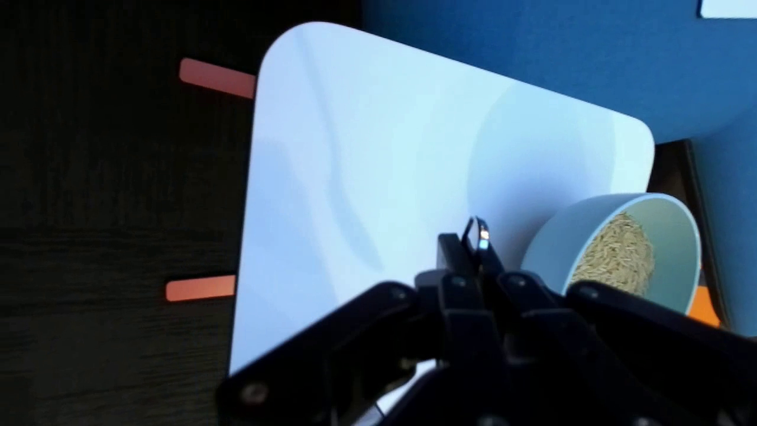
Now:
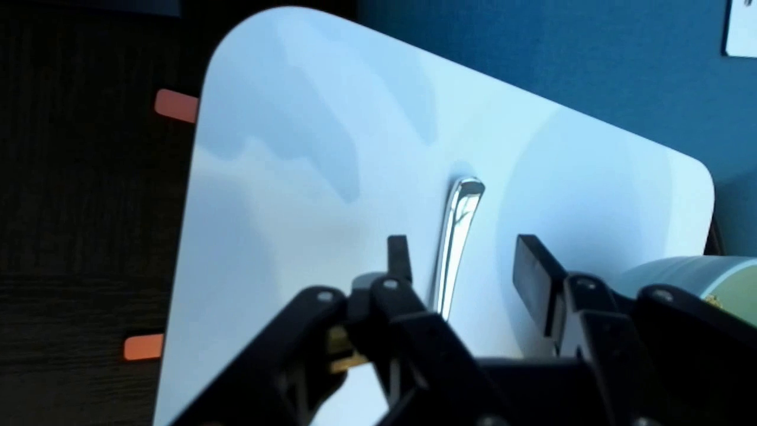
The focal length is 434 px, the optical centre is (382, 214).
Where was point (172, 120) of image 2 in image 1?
[196, 87]
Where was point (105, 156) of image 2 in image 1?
[139, 122]
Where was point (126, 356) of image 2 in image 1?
[168, 298]
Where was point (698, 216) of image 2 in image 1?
[639, 165]
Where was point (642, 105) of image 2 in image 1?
[618, 67]
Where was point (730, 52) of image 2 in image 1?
[704, 14]
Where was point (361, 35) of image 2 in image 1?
[366, 41]
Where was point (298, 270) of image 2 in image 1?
[327, 206]
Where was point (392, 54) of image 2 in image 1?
[389, 52]
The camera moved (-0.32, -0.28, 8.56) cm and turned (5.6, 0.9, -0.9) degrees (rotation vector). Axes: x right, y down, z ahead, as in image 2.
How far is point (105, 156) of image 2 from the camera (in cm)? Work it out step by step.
Same point in image 1: (139, 122)
Lens distortion: small
Corrected for the turn = (139, 122) rotated by (-5.6, -0.9, 0.9) degrees = (135, 161)
Parallax in x = 135 − 105 = 30 px
Pixels from centre = 135 − 382 = -247 px
Depth = (focal length × move right − pixels from centre × move ahead) ÷ parallax = (434 × (-0.32) − (-247) × 8.56) ÷ 30 = (-138.88 − (-2114.32)) ÷ 30 = 1975.44 ÷ 30 = 65.8 cm
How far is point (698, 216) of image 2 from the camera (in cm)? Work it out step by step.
Same point in image 1: (639, 165)
Lens distortion: small
Corrected for the turn = (639, 165) rotated by (-5.6, -0.9, 0.9) degrees = (629, 212)
Parallax in x = 629 − 698 = -69 px
Pixels from centre = 629 − 382 = 247 px
Depth = (focal length × move right − pixels from centre × move ahead) ÷ parallax = (434 × (-0.32) − 247 × 8.56) ÷ (-69) = (-138.88 − 2114.32) ÷ (-69) = -2253.2 ÷ (-69) = 32.7 cm
